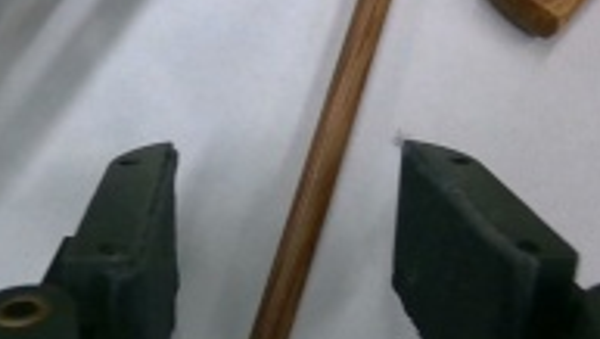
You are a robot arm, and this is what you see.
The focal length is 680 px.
The distance from the camera to the chopstick located at (334, 135) is 0.12 m.
The estimated depth of the surface at (514, 259) from the camera is 0.07 m.
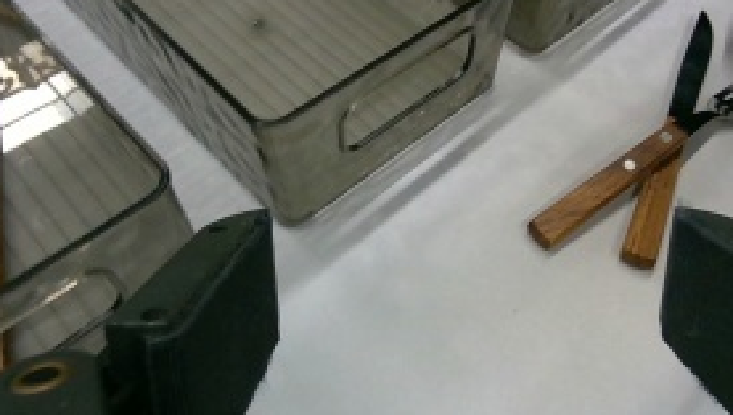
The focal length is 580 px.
The distance from the camera to the smooth white table located at (448, 363) is 0.24 m.
The estimated depth of the surface at (519, 233) from the camera is 0.27 m.
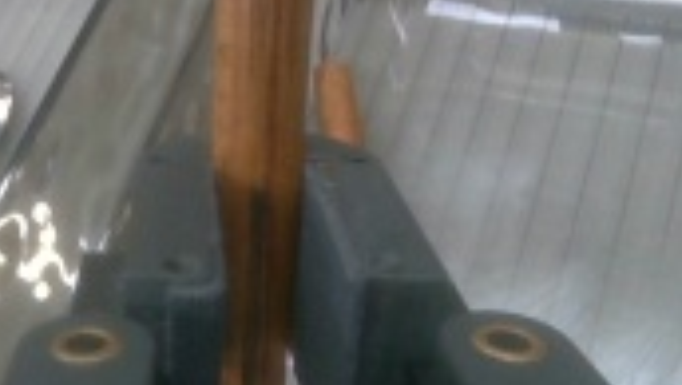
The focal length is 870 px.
The distance from the camera to the surface at (116, 45) is 0.21 m.
The estimated depth of the surface at (303, 275) from the camera is 0.09 m.
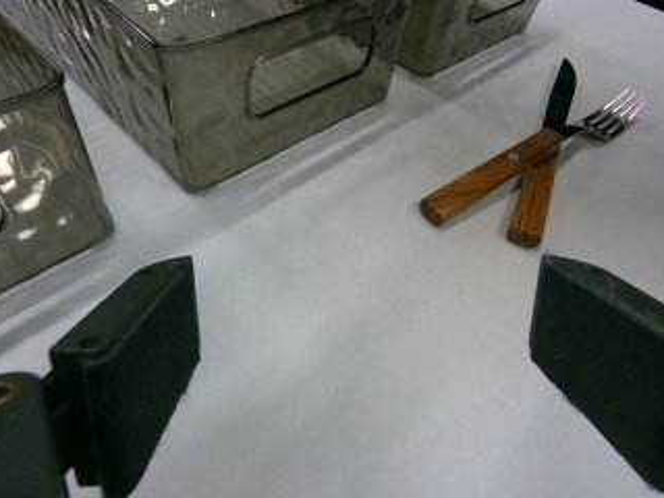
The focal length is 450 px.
The distance from the camera to the wood-handled knife located at (496, 173) is 0.24 m.
The estimated depth of the surface at (245, 374) from the camera is 0.17 m.
